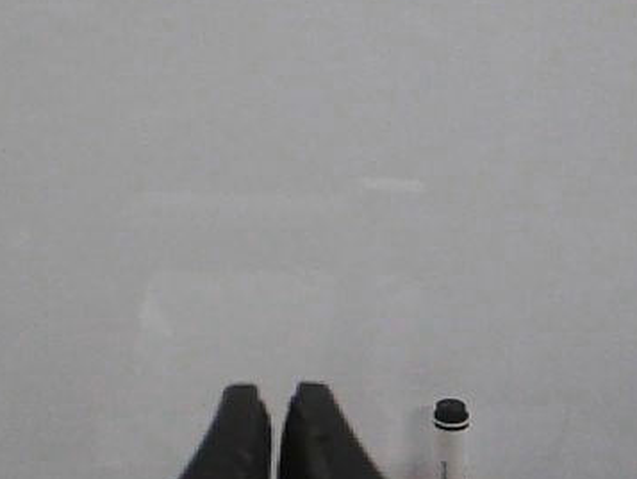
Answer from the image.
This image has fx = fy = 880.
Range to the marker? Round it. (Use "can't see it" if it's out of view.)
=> 39 centimeters
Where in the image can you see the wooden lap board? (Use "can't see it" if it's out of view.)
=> can't see it
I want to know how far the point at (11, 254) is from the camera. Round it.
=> 33 centimeters
